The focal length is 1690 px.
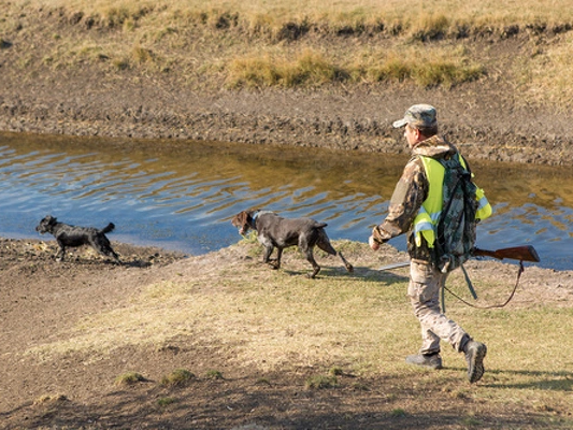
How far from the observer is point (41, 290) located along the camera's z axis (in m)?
24.5

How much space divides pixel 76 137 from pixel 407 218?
42085mm

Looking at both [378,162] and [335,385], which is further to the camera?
[378,162]

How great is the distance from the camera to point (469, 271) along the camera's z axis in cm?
2389

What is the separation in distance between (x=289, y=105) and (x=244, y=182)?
1235cm

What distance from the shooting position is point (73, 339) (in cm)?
1861

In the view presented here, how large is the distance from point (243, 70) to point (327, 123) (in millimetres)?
7146

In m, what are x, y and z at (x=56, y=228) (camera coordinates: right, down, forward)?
(-3.99, 0.23, 29.33)

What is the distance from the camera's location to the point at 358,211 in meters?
36.1

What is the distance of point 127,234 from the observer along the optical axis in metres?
34.4

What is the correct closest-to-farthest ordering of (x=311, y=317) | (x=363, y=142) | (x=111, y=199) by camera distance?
(x=311, y=317)
(x=111, y=199)
(x=363, y=142)

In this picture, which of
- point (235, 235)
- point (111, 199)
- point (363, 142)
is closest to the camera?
point (235, 235)

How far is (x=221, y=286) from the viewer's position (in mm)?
22595

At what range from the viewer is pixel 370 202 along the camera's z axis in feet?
123

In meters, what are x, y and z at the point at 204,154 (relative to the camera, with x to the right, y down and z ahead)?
(-2.36, -1.75, 48.85)

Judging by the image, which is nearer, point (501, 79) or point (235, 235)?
point (235, 235)

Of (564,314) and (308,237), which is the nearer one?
(564,314)

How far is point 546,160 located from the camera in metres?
44.5

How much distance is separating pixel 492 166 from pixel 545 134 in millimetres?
3669

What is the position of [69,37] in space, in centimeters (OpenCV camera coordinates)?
(-870, -713, 6783)

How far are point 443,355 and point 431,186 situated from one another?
9.10 feet

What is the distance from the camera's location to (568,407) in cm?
1304

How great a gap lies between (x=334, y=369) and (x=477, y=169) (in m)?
29.6
